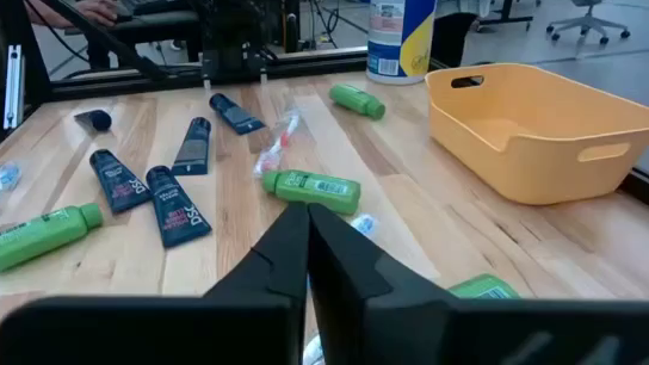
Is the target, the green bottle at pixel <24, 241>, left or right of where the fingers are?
Should be left.

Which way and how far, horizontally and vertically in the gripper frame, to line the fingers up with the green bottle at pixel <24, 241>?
It's 0.227 m to the left and 0.136 m down in the gripper's frame.

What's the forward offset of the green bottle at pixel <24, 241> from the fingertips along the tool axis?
0.193 m or so.

